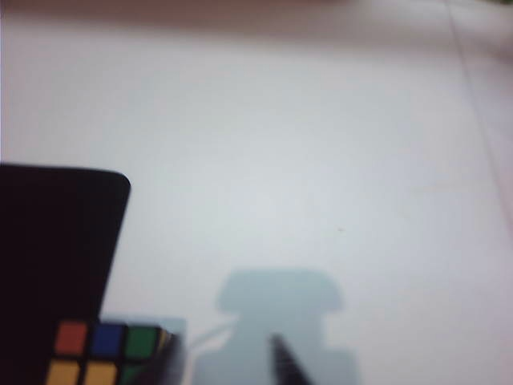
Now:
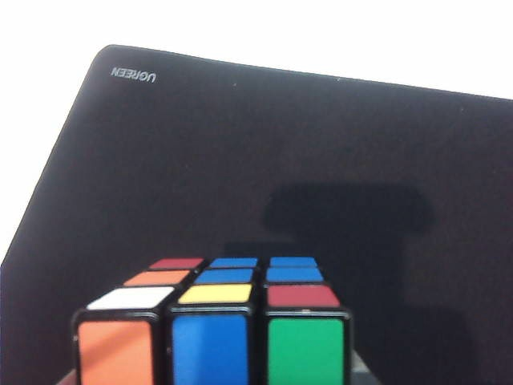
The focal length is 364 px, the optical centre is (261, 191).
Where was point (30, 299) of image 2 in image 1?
out of view
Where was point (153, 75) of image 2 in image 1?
out of view
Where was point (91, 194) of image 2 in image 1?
out of view
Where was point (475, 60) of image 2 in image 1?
[14, 146]
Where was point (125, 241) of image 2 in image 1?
out of view
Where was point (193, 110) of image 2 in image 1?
out of view
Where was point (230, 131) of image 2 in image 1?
out of view
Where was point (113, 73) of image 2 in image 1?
out of view
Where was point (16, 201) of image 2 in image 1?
out of view
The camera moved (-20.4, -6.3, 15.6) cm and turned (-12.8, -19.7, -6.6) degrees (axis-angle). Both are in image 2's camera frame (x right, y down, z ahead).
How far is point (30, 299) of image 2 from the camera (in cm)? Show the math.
Match in image 1: out of view, so can't triangulate
Estimated depth: about 22.8 cm
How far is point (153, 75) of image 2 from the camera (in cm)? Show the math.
Match in image 1: out of view, so can't triangulate
Estimated depth: about 25.1 cm
